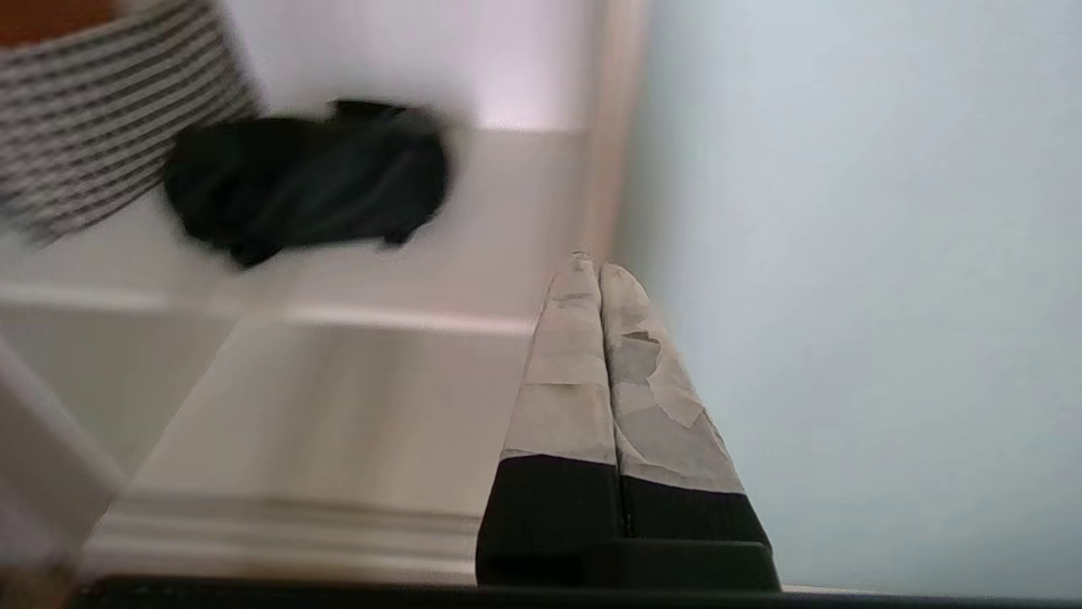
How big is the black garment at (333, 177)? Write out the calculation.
Physical size ~ 33.6 cm
Endpoints: (169, 202), (447, 160)
Apparent size = sqrt((447 - 169)**2 + (202 - 160)**2) = 281 px
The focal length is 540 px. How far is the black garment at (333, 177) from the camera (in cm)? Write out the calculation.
Distance from the camera = focal length * physical size / apparent size = 540 * 33.6 / 281 = 64.6 cm
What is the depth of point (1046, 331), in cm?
62.3
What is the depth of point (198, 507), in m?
0.91
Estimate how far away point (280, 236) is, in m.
0.64
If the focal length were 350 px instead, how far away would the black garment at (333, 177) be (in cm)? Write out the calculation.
Distance from the camera = focal length * physical size / apparent size = 350 * 33.6 / 281 = 41.9 cm
